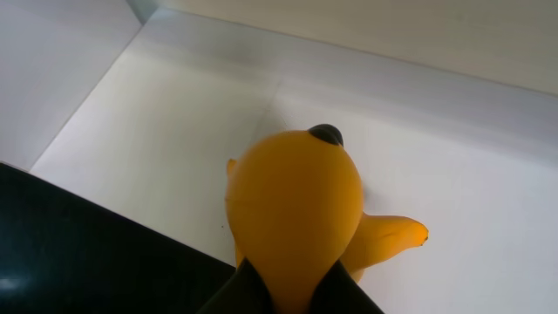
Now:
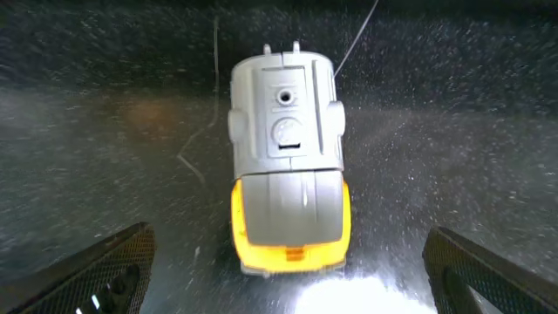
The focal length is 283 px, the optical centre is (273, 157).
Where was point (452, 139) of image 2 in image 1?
out of view
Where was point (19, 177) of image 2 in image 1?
out of view
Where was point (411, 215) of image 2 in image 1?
out of view
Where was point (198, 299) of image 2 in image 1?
out of view
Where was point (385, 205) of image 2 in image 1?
out of view
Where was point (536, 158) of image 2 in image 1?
out of view
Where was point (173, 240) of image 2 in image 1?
out of view
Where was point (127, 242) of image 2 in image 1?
on the gripper
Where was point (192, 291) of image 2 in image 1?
out of view
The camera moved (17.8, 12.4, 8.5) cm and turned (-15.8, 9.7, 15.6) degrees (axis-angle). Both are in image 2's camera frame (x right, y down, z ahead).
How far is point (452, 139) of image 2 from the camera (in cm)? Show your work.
Same point in image 1: out of view, so can't triangulate
Depth by eye ≈ 18.4 cm
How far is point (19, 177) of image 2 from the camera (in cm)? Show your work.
Same point in image 1: out of view, so can't triangulate
Depth by eye ≈ 17.6 cm
